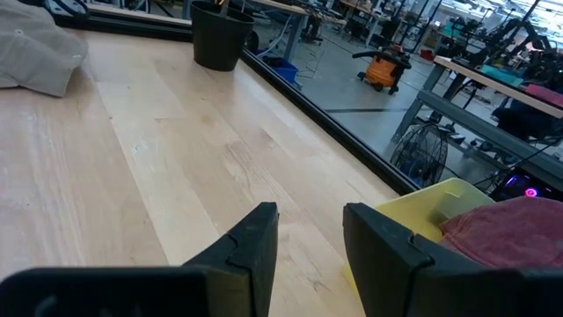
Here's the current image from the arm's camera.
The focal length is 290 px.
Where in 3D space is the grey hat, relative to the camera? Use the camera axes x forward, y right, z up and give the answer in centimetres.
(31.8, -26.8, 12.0)
